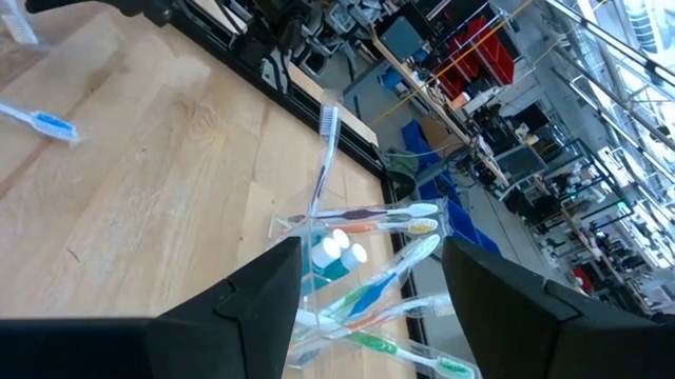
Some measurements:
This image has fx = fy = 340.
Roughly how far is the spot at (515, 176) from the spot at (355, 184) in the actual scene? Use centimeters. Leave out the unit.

354

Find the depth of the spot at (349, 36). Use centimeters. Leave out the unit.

214

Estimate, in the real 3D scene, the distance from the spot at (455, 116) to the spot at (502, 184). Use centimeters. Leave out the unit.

100

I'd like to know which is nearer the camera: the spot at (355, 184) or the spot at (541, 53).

spot at (355, 184)

